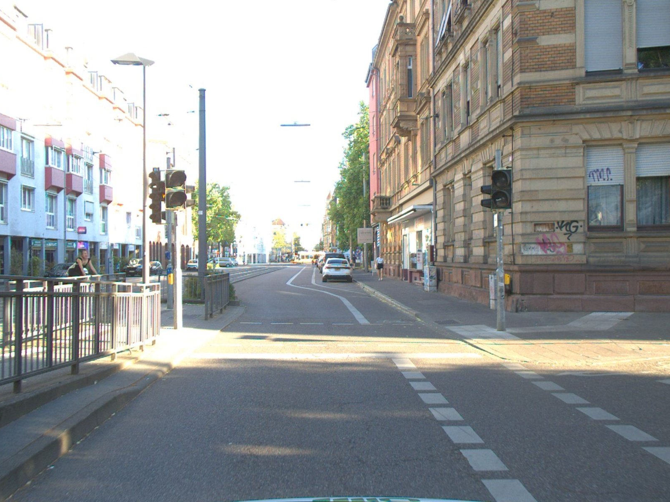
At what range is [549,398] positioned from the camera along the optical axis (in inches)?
278

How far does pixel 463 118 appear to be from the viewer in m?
23.7

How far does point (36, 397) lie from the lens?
5.75 meters

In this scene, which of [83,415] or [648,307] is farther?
[648,307]

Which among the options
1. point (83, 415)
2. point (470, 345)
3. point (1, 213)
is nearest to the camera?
point (83, 415)

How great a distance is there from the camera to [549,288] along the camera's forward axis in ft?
55.6

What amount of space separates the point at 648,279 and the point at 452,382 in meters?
10.6

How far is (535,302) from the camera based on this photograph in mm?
16945

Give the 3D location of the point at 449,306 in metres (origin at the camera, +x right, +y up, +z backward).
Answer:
(3.31, -1.52, -19.63)

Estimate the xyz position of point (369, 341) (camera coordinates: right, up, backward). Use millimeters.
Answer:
(612, -1503, -11831)

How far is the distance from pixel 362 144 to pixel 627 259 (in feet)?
177

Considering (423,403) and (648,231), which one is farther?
(648,231)

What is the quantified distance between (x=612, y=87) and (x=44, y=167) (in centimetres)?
4282

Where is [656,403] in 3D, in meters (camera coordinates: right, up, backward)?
(3.25, -1.47, -6.88)

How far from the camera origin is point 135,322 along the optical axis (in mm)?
9581

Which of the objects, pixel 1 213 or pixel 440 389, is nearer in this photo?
pixel 440 389

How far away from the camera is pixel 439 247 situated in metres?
28.3

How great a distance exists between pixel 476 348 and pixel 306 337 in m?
3.21

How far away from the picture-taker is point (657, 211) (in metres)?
17.1

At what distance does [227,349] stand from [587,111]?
10.9 metres

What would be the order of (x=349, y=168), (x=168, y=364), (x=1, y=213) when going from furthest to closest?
(x=349, y=168), (x=1, y=213), (x=168, y=364)

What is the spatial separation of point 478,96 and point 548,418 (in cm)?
1670

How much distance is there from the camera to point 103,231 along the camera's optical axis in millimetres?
63623
